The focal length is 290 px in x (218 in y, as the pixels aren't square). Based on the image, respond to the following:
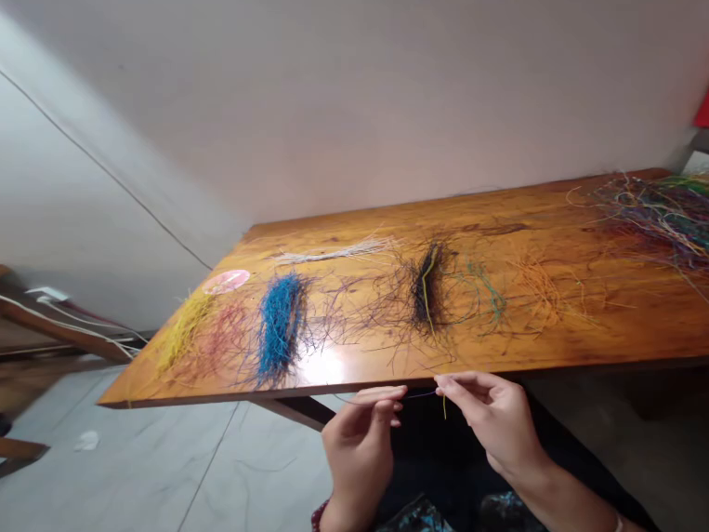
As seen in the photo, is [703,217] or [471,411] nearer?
[471,411]

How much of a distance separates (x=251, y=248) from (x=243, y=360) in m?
0.48

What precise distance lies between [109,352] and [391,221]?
5.961 ft

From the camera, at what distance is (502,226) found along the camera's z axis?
0.64 meters

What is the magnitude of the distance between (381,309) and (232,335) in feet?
0.91

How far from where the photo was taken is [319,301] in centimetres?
57.8

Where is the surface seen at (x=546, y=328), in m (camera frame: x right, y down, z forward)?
(0.273, 0.117, 0.369)

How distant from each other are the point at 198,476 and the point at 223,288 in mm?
1032

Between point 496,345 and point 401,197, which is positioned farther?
point 401,197

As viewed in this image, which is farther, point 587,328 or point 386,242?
point 386,242

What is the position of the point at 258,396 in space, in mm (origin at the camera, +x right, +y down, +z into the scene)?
(-134, 249, 438)

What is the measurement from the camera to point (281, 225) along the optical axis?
3.127 ft

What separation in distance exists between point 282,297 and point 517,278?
0.42m

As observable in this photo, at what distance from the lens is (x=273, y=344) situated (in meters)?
0.48

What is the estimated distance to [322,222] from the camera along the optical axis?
2.973 feet

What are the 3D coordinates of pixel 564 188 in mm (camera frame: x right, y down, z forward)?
(555, -274, 709)

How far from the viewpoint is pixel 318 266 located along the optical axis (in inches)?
27.04

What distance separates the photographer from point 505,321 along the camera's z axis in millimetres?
402

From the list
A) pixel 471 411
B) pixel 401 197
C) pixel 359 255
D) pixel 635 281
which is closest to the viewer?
pixel 471 411

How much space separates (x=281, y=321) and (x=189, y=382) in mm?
177

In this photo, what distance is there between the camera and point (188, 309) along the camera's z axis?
0.66 metres

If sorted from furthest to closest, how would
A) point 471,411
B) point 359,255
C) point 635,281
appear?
1. point 359,255
2. point 635,281
3. point 471,411

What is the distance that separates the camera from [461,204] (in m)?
0.79
